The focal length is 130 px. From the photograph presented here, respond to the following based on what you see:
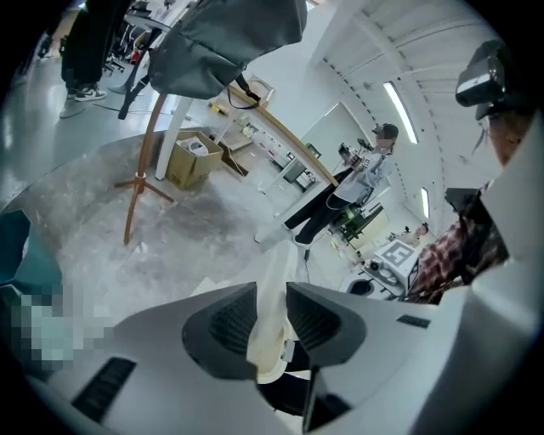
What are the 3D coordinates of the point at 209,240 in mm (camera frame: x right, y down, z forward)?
(-400, 145, 788)

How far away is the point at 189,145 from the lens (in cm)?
90.5

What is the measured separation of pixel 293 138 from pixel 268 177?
1809mm

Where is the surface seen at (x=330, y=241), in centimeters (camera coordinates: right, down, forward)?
(124.9, 48.4, 253.1)

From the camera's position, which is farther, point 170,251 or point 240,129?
point 240,129

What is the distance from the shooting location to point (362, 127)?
2.629m

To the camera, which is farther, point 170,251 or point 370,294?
point 170,251

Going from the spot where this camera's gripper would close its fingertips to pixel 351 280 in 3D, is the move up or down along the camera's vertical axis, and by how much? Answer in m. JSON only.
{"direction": "down", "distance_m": 0.073}

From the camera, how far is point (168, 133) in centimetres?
55.4

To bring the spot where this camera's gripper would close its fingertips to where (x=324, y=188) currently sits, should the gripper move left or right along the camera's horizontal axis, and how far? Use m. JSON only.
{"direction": "right", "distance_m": 0.323}

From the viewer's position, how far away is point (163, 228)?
0.609 metres

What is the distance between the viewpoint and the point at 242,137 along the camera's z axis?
236.6 centimetres

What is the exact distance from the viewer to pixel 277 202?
1.911 meters

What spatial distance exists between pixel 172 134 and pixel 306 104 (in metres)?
3.401

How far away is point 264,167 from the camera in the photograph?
2644mm

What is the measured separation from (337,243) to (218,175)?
285.6cm

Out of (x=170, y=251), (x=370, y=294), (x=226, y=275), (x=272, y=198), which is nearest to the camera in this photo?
(x=370, y=294)

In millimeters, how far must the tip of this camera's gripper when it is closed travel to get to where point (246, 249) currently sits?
891

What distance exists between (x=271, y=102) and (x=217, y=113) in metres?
1.355

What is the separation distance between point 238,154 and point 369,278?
6.873 feet

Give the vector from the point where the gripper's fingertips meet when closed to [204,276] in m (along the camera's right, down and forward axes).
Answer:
(-0.373, 0.266, 0.518)

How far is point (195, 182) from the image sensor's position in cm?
100.3

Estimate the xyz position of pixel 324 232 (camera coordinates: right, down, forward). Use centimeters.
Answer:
(115.0, 29.4, 262.9)

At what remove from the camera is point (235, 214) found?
1.119 meters

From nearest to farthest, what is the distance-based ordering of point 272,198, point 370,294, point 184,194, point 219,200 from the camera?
point 370,294
point 184,194
point 219,200
point 272,198

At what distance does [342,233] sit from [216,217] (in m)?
3.937
